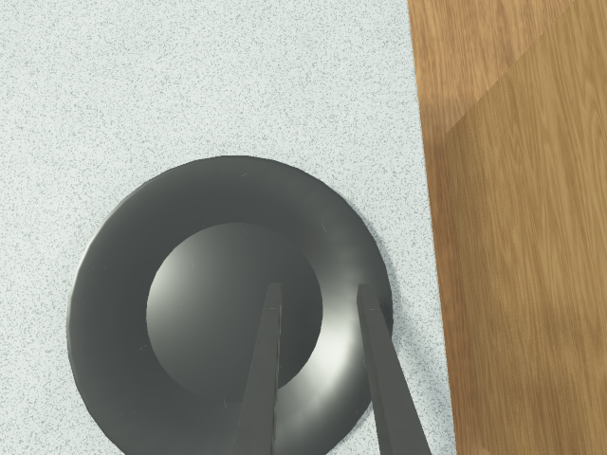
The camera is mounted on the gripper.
Is the plate seen at (204, 306) less than 70 mm from the gripper's fingertips?
No.
In this picture, point (295, 19) is left of the gripper or right?
Left.
In which direction and by how much should the end effector translate sideways to align with point (331, 146), in mm? A rough figure will do.
18 mm to the right.
from the fingertips, is point (167, 199) under 120 mm away
No.
How far must the jaws travel forward to reach the level of point (331, 146), in mm? A rough figure will do.
Around 180 mm.
